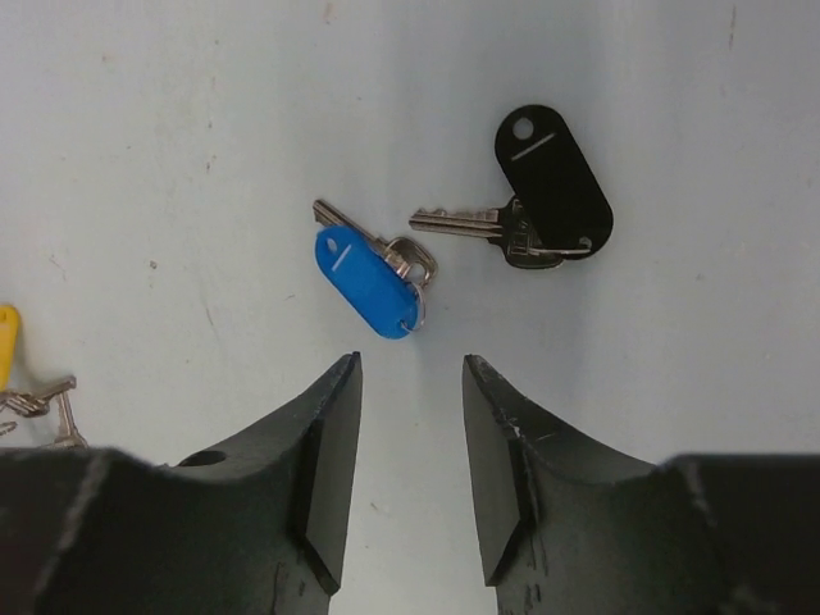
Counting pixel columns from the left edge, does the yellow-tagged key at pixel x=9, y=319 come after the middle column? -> No
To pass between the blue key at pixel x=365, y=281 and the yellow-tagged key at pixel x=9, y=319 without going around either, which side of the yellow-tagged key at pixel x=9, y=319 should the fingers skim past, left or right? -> Right
